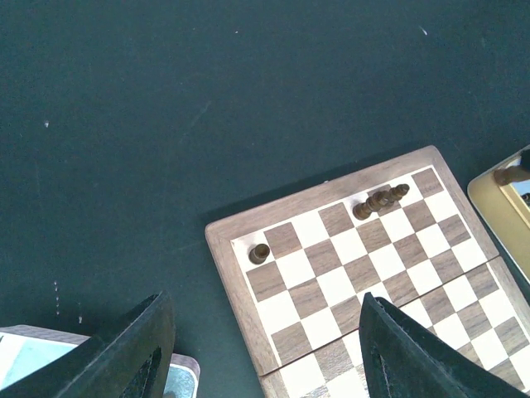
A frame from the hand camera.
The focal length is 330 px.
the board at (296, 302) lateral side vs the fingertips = right
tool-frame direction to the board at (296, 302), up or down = down
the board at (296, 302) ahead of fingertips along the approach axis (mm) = 160
